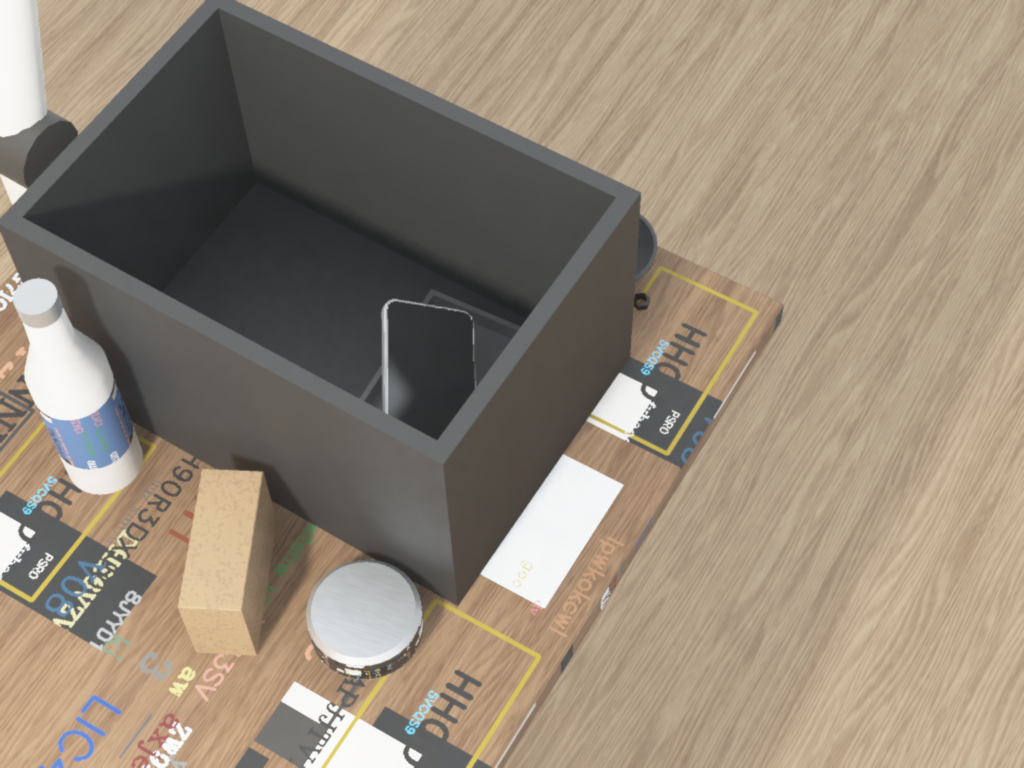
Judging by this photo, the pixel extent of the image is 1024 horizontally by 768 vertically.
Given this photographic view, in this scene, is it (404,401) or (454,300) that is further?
(454,300)

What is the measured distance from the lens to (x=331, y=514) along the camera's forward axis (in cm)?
138.1

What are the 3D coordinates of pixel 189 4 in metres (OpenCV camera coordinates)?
(-0.501, -0.590, 2.848)

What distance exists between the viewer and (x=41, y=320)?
1256 mm

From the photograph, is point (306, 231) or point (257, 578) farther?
point (306, 231)

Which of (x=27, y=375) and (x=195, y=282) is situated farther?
(x=195, y=282)

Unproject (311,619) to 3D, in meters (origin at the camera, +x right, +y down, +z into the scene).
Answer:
(-0.147, 0.172, 1.340)

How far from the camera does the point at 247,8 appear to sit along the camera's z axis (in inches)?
55.44

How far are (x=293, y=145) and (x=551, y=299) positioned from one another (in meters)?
0.351

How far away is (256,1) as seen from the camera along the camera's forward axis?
284.9 centimetres

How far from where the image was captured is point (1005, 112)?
2.705 metres

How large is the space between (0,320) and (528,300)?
0.441 metres

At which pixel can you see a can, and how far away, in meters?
(365,619), 1.339 meters

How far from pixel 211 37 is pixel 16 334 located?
1.001 ft

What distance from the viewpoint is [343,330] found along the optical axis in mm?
1511

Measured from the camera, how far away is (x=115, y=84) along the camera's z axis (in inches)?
108.88

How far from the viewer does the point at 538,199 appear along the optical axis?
1.365 meters

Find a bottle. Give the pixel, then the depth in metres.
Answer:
(76,394), 1.318 metres

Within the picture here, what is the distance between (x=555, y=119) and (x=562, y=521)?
54.67 inches
